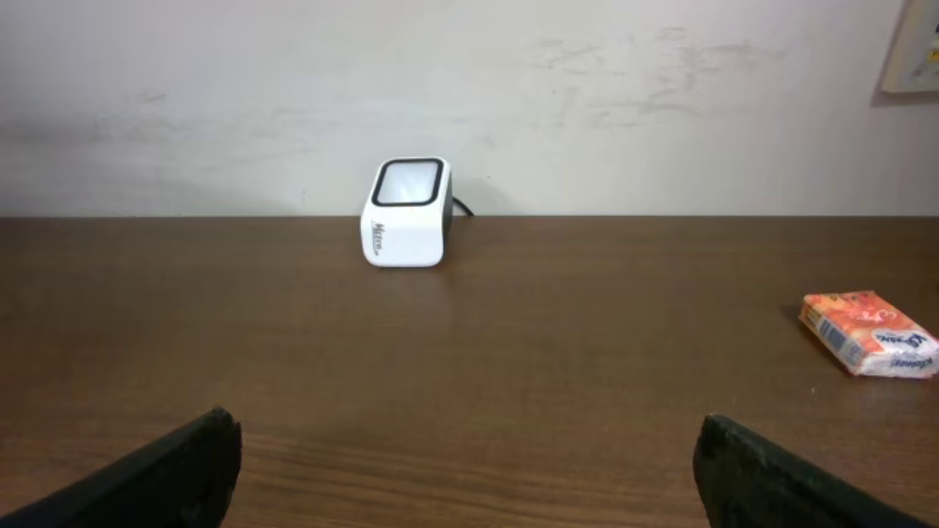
Measure the sideways offset of the scanner at (407, 214) from the jaws.
=> 6.4 cm left.
Is the orange pack at (869, 333) within a radius of 20 cm around the gripper fingertips? Return a boolean.
=> False
What is the projected distance from the fingertips to the scanner at (407, 214) along the approach direction?
=> Approx. 40.6 cm.
